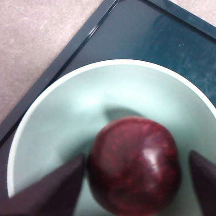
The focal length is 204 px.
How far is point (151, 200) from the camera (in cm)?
10.3
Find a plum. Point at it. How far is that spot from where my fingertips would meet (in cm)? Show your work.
Where the fingertips would meet: at (139, 157), depth ≈ 12.3 cm
Plum: at (134, 166), depth ≈ 10.3 cm
Ahead = object depth - fingertip depth = 10.3 - 12.3 = -2.0 cm
Right of the fingertips ≈ -0.3 cm
Down from the fingertips ≈ 0.0 cm
Total distance = √(ahead² + right² + down²) = √((-2.0)² + (-0.3)² + 0.0²) = 2.0 cm
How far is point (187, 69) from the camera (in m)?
0.189
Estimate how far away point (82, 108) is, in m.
0.146
